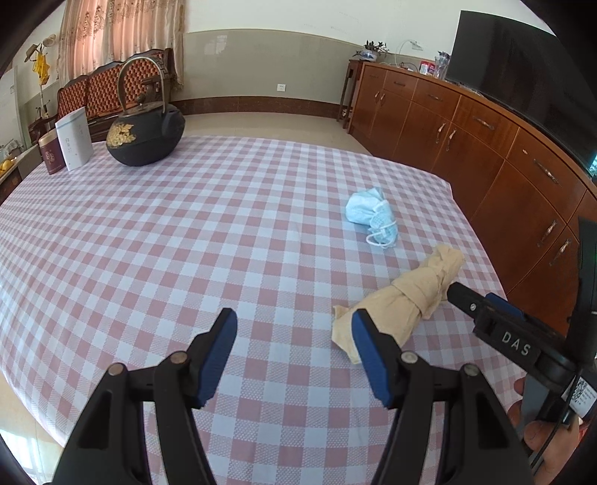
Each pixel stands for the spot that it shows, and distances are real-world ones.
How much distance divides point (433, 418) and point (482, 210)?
101.9 cm

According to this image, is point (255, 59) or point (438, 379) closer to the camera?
point (438, 379)

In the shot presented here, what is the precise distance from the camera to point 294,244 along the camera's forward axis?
0.219 metres

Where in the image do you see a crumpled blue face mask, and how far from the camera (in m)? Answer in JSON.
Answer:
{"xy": [371, 216], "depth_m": 0.226}

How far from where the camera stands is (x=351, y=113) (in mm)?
1816

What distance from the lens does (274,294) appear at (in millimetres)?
180

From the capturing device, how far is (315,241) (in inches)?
8.84

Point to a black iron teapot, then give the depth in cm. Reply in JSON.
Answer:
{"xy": [145, 134], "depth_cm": 25.4}

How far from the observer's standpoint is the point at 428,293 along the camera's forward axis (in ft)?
0.494

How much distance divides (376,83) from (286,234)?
185.0 cm

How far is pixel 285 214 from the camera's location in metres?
0.248

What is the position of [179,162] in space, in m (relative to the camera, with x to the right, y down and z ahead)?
(-0.182, -0.149, 0.317)

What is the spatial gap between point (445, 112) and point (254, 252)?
127.9 cm

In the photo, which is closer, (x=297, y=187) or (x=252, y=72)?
(x=297, y=187)

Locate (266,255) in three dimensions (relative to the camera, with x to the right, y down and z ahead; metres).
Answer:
(-0.023, 0.002, 0.206)

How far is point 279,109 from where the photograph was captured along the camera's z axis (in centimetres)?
214.5

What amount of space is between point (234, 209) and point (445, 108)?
125.9 centimetres

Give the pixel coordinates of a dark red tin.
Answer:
(50, 157)

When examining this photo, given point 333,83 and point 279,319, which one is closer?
point 279,319

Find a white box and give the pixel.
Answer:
(74, 138)

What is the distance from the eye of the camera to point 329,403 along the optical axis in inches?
4.94

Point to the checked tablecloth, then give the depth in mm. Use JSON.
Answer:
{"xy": [186, 239], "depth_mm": 209}
